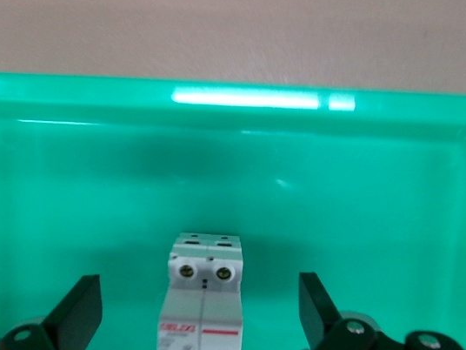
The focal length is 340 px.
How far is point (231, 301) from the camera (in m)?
0.157
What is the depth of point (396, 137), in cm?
19.8
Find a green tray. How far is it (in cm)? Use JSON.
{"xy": [72, 191], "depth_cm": 20.6}
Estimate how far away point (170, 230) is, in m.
0.208
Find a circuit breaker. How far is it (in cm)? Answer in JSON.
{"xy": [203, 304], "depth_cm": 15.4}
